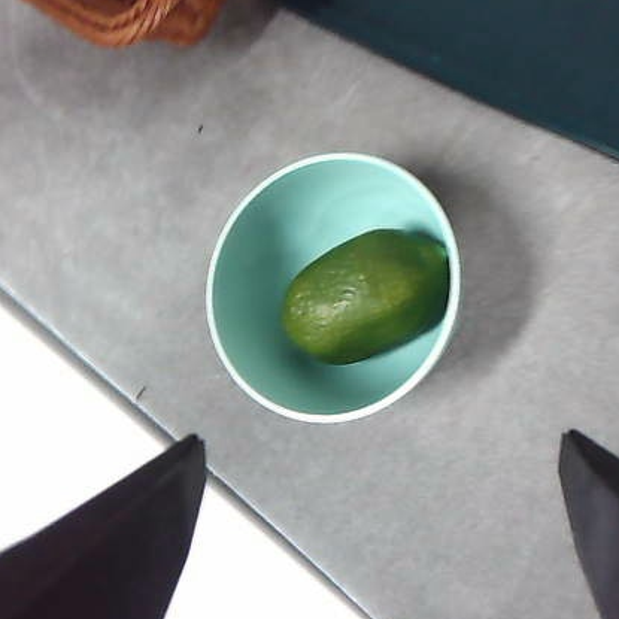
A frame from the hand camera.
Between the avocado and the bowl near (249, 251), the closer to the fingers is the avocado.
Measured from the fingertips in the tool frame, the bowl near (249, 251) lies 6.4 cm left, 2.7 cm down and 20.7 cm forward.
